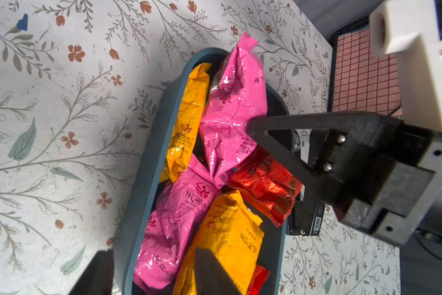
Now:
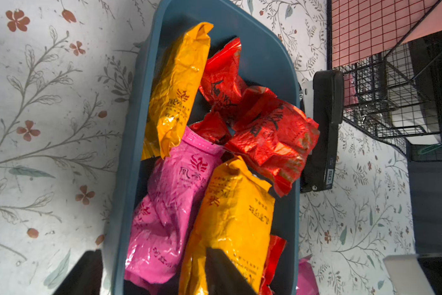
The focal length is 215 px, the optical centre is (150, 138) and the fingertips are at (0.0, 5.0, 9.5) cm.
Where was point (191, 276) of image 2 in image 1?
[185, 284]
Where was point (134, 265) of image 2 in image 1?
[137, 267]
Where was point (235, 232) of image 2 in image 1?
[226, 253]
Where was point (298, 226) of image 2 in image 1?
[281, 261]
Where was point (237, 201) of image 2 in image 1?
[231, 228]
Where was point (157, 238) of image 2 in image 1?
[159, 248]
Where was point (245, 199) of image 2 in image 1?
[238, 227]
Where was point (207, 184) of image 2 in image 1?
[207, 209]
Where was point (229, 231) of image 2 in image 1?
[221, 251]
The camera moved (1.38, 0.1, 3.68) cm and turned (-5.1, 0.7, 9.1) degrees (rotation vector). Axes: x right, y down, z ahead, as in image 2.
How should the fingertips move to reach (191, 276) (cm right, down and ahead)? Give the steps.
Same point in image 1: (185, 284)
Lens distortion: small, but non-square pixels can throw off triangulation
Depth ~ 14.2 cm
Right of the camera ~ 2.7 cm
Down from the camera ~ 8.6 cm
From the fingertips = (right, down, depth) - fingertips = (2.7, 8.6, 14.2) - (0.0, 5.0, 9.5) = (2.7, 3.6, 4.7) cm
Would the fingertips close on that exact spot? no
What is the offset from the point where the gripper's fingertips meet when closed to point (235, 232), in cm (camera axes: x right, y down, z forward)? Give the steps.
Same point in image 1: (226, 253)
Lens distortion: small, but non-square pixels can throw off triangulation
Depth ~ 14.6 cm
Right of the camera ~ 5.8 cm
Down from the camera ~ 6.0 cm
From the fingertips = (right, down, depth) - fingertips = (5.8, 6.0, 14.6) - (0.0, 5.0, 9.5) = (5.8, 1.0, 5.1) cm
Would the fingertips close on that exact spot? no
